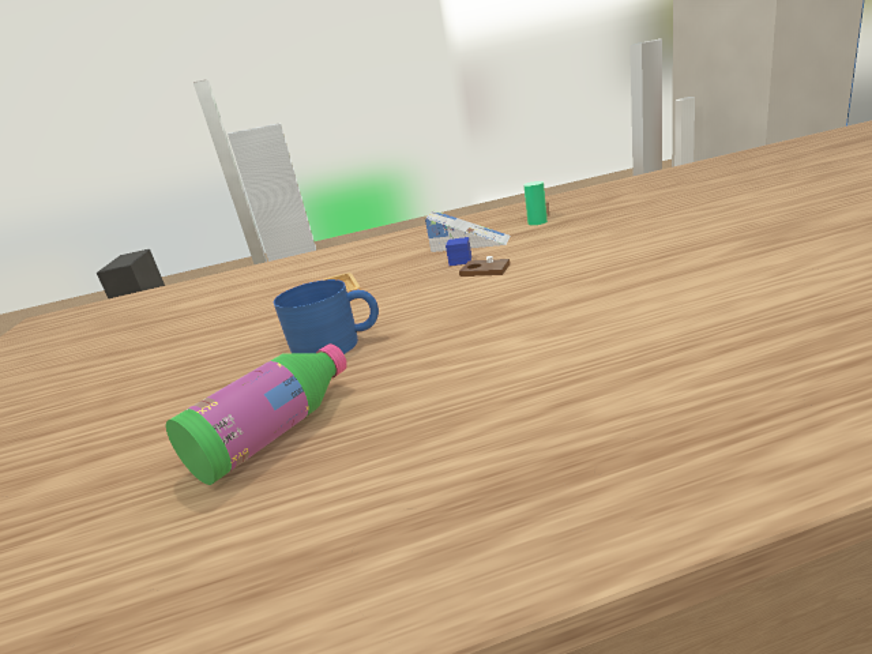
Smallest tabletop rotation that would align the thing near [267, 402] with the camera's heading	41 deg
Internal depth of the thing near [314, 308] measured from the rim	6.3 centimetres
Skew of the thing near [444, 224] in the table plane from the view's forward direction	70 deg
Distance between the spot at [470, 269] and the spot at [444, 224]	15.8 centimetres
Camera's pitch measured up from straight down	66 deg
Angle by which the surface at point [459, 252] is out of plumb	1 deg
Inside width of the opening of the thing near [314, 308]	7.9 centimetres
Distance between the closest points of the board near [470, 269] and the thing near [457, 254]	1.2 centimetres
